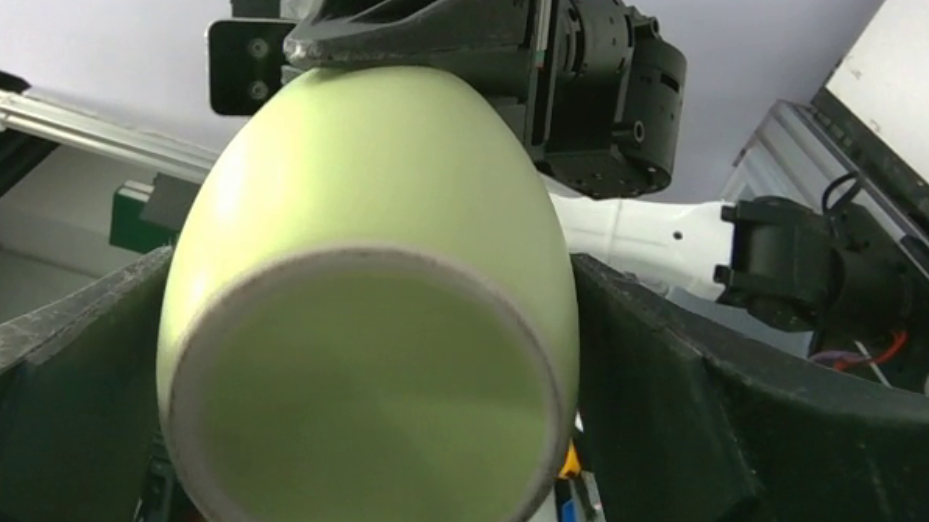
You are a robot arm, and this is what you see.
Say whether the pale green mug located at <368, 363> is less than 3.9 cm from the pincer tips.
no

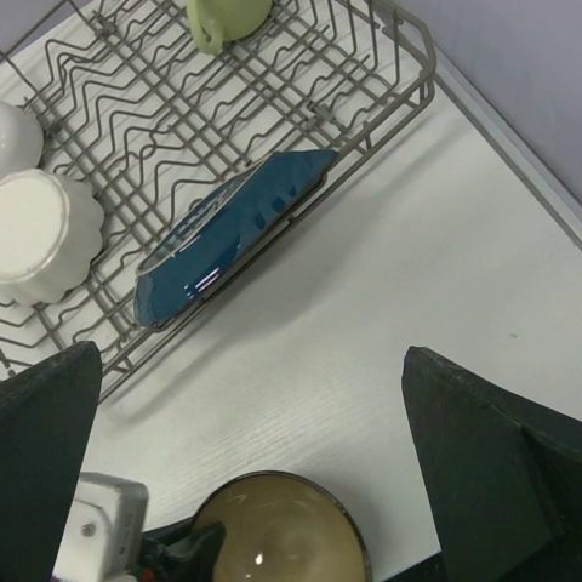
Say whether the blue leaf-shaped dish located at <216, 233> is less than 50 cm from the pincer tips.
yes

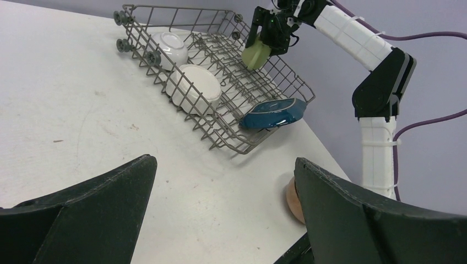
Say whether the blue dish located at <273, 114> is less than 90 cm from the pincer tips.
yes

